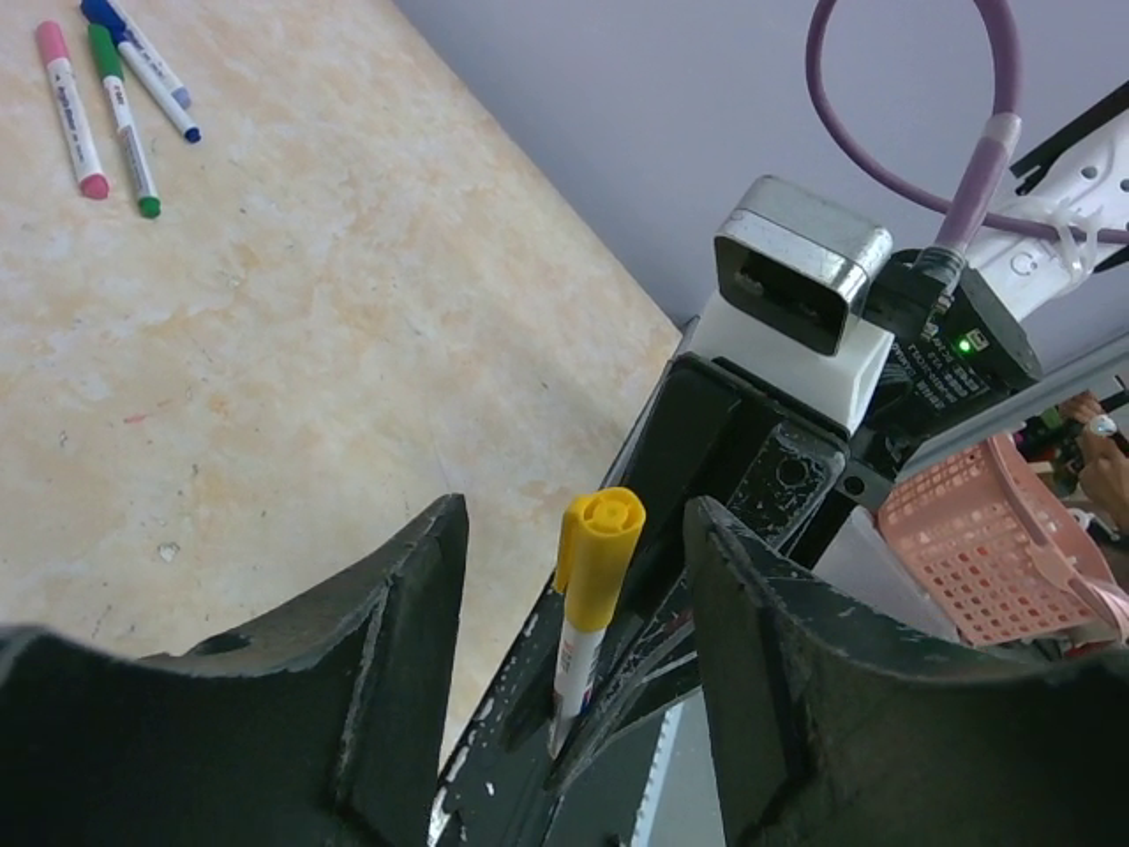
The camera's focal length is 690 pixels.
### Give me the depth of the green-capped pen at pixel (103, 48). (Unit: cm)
40.9

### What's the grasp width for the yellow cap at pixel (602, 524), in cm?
1.4

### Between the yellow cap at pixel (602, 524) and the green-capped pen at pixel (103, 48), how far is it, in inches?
18.6

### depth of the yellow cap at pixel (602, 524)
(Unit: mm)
125

